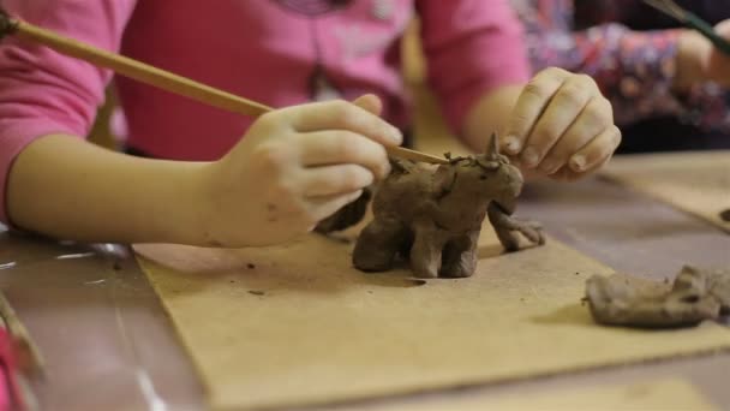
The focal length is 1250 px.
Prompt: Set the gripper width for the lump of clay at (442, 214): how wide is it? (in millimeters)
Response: 59 mm

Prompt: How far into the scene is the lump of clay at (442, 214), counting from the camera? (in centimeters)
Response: 63.6 cm

